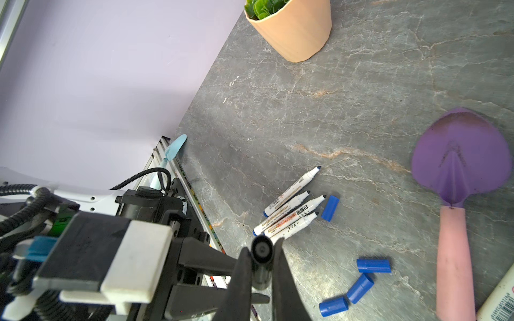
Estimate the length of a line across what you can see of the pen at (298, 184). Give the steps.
Actual size ≈ 12.4 cm
Edge pixels: (264, 215), (320, 166)
Size in the image = √((320 - 264)² + (215 - 166)²) = 74 px
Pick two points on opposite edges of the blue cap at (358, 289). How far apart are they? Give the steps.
Actual size ≈ 3.7 cm
Edge pixels: (349, 299), (370, 277)
Size in the image = √((370 - 349)² + (299 - 277)²) = 30 px
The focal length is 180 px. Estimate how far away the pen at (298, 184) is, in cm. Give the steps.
Distance from the camera = focal length × actual size / size in the image = 180 × 12.4 / 74 = 30.2 cm
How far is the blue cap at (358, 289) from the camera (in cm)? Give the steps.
Distance from the camera = focal length × actual size / size in the image = 180 × 3.7 / 30 = 22.2 cm
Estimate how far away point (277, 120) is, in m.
0.371
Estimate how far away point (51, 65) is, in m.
0.436
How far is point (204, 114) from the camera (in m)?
0.543
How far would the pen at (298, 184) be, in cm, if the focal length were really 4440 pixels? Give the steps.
Distance from the camera = focal length × actual size / size in the image = 4440 × 12.4 / 74 = 744.0 cm
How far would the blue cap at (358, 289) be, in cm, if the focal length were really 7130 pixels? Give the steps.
Distance from the camera = focal length × actual size / size in the image = 7130 × 3.7 / 30 = 879.4 cm
